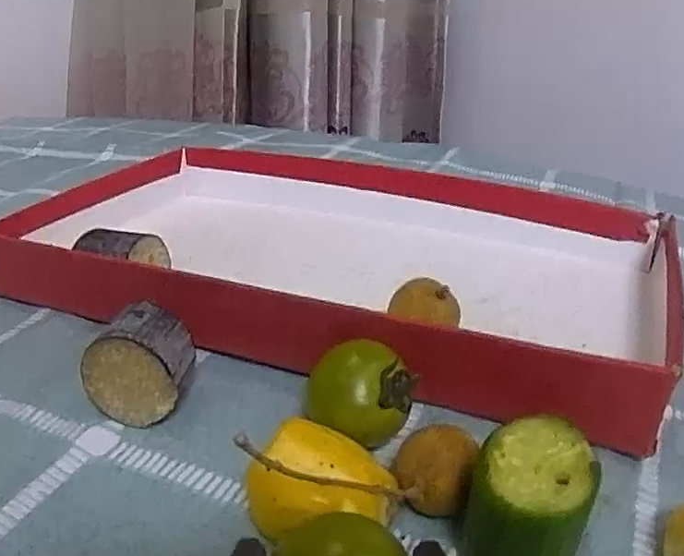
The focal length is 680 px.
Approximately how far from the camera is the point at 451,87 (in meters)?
1.344

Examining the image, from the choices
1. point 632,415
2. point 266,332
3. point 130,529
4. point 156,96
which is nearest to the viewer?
point 130,529

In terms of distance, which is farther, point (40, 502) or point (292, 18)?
point (292, 18)

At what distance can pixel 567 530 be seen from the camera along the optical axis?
0.154m

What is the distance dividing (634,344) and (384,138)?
0.955 meters

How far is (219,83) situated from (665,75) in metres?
0.745

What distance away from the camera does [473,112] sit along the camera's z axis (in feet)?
4.372

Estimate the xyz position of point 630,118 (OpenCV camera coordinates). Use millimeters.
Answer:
(511, -299, 1137)

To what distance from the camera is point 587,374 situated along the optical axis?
0.689 feet

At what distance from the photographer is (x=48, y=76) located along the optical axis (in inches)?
39.75

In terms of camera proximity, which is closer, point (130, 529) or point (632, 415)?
point (130, 529)

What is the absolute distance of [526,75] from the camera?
123.8 cm

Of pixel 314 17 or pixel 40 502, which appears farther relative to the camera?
pixel 314 17

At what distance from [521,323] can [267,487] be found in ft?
0.552

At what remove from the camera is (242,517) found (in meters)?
0.190

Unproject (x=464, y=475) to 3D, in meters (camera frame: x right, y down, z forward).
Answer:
(0.034, 0.054, 0.184)

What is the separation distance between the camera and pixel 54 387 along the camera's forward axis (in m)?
0.249

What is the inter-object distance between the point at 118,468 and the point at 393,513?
0.297 feet

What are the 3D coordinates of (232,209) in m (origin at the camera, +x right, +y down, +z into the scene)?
(-0.070, -0.045, 0.437)

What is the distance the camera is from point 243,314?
0.254 meters

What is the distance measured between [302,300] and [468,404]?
68mm

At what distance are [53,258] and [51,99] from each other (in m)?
0.857

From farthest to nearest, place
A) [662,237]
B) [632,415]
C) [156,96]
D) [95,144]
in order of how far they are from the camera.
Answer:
[156,96] > [95,144] > [662,237] > [632,415]
